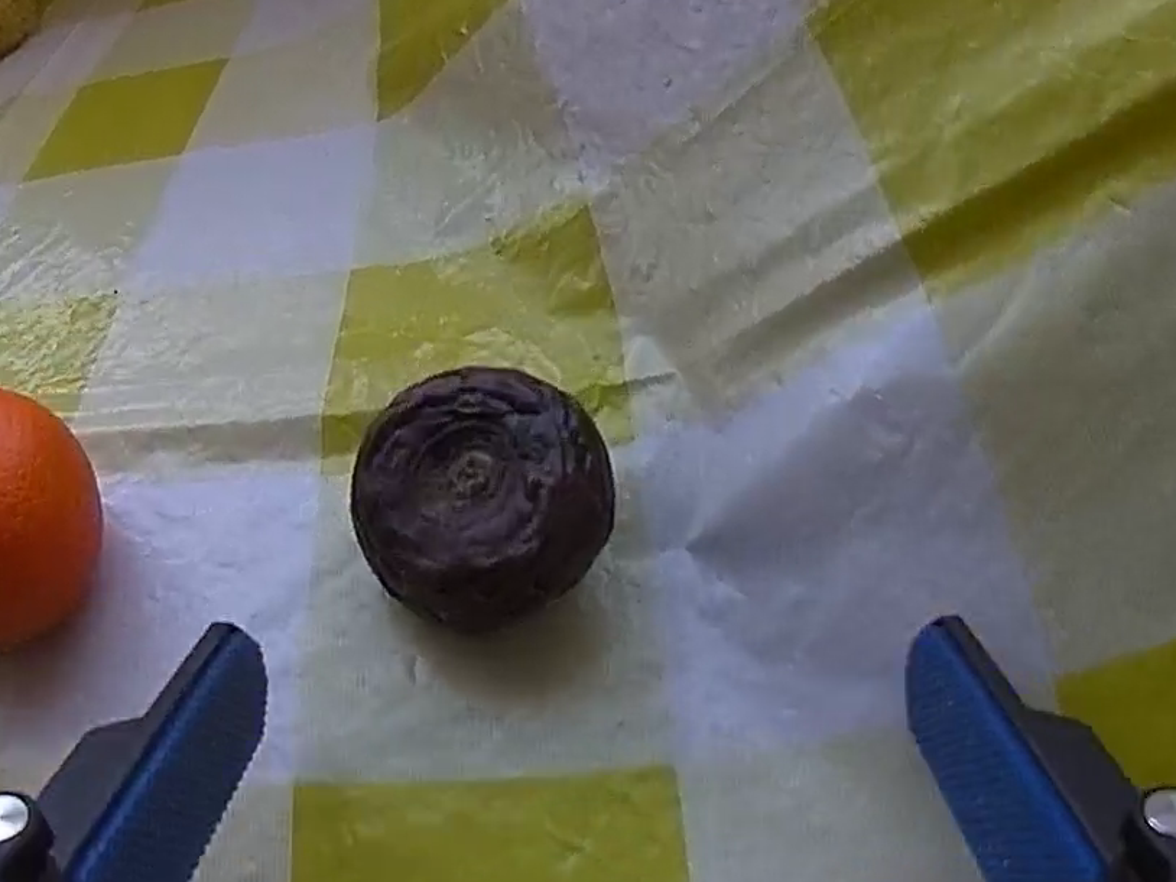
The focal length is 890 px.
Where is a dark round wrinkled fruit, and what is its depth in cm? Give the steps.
Position in the image: (484, 485)
Endpoints: (363, 553), (598, 435)
Size in the image = √((598 - 363)² + (553 - 435)²) = 263 px
Physical size ≈ 3.9 cm
Depth = focal length × physical size / size in the image = 890 × 3.9 / 263 = 13.2 cm
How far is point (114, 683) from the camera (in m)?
0.130
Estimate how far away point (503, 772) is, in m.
0.122
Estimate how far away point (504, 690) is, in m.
0.131
